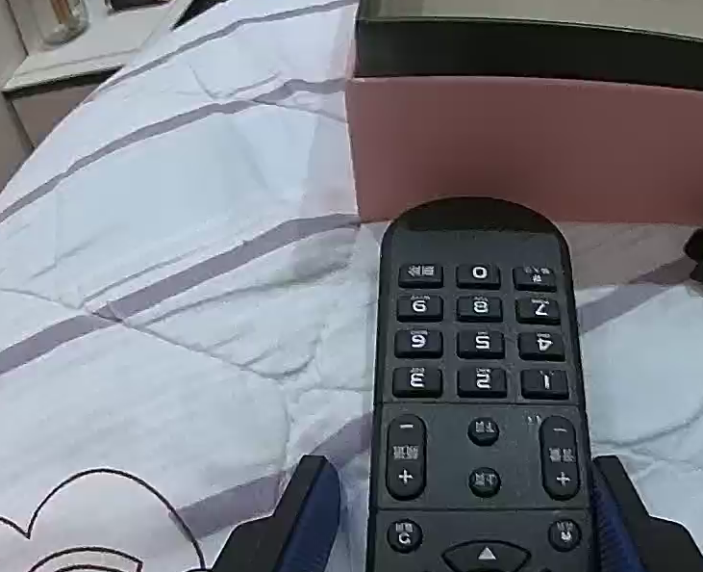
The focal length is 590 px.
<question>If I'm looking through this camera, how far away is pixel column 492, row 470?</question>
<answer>About 10 cm.</answer>
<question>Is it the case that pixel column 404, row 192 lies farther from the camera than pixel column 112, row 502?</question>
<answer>yes</answer>
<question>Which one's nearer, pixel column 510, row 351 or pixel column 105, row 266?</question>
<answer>Pixel column 510, row 351 is closer.</answer>
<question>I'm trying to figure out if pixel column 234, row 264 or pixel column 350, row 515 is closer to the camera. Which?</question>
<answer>The nearer one is pixel column 350, row 515.</answer>
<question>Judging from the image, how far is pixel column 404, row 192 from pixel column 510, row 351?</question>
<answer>It's about 5 cm.</answer>
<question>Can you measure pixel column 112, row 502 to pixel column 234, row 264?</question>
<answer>7 cm</answer>
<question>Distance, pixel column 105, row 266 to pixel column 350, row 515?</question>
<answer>Just about 10 cm.</answer>
